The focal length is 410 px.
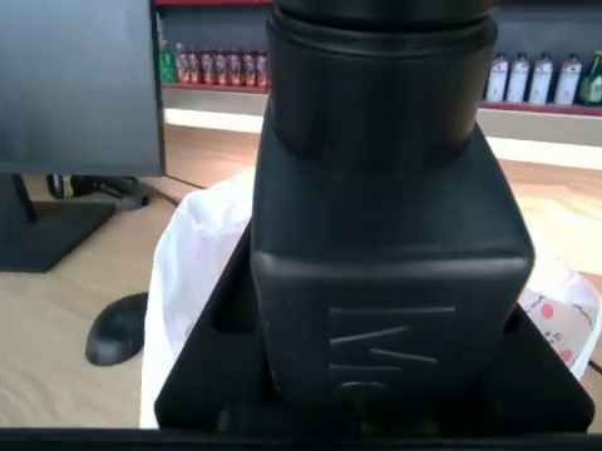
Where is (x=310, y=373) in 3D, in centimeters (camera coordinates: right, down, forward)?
(0.1, 2.4, 6.7)

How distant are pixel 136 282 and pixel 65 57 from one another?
26.8cm

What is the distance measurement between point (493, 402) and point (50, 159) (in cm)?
56.3

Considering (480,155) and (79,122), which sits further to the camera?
(79,122)

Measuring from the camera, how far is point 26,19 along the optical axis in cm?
46.6

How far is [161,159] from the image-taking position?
48.0 cm

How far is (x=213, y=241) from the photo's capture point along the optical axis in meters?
0.317

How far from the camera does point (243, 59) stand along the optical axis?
5.332 feet

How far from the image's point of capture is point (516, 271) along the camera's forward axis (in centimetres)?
5.1

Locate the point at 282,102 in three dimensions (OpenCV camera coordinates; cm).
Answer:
(-0.3, -1.8, 6.1)

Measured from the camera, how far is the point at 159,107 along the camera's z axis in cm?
47.1

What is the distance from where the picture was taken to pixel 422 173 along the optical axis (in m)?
0.061

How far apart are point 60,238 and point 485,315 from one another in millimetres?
596

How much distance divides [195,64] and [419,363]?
5.967 feet

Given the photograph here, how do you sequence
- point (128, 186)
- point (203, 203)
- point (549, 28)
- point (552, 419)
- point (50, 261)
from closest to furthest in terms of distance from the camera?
point (552, 419) < point (203, 203) < point (50, 261) < point (128, 186) < point (549, 28)

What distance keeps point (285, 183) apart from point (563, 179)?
18.10 inches

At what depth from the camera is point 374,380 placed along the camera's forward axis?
0.068m

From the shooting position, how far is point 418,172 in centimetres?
6.0

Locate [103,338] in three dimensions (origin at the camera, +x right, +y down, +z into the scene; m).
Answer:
(-0.173, 0.100, 0.367)

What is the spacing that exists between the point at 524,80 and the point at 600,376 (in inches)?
48.10

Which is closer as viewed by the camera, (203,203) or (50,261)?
(203,203)

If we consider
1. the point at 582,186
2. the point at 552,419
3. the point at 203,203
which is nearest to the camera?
the point at 552,419
